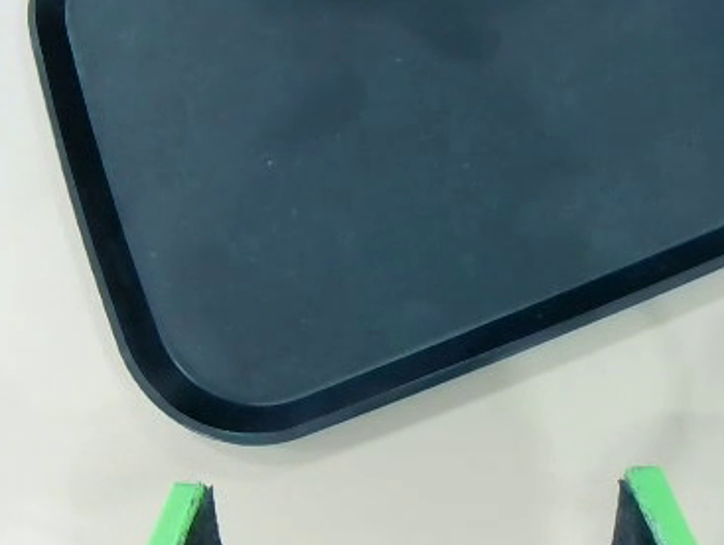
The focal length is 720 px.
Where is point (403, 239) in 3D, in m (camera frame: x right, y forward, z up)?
(0.016, 0.277, 0.013)

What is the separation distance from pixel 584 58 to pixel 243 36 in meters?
0.142

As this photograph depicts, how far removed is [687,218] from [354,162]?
0.442 ft

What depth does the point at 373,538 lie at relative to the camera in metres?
0.274

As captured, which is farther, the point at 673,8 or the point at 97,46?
the point at 97,46

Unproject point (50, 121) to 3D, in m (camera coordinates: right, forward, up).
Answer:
(-0.137, 0.289, 0.066)

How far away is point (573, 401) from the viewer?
10.52 inches

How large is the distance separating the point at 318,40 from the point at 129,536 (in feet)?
0.742

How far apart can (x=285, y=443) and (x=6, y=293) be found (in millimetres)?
147

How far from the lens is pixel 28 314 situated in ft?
0.986

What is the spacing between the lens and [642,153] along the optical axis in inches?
10.49

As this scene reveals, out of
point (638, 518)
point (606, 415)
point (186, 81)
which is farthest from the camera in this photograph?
point (186, 81)

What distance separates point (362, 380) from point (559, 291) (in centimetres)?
8.3

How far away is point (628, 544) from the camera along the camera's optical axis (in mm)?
121

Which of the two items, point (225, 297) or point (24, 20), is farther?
point (24, 20)

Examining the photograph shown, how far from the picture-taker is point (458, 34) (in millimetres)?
279

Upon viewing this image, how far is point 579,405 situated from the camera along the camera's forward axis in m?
0.267

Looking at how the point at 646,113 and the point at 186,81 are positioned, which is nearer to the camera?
the point at 646,113

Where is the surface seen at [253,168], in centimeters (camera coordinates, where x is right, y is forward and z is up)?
(-4.4, 28.7, 4.2)

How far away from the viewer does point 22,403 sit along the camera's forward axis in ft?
0.979

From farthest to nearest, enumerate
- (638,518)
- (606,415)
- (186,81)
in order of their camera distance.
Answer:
(186,81) → (606,415) → (638,518)

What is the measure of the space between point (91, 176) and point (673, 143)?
242mm

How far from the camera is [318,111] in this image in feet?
0.934
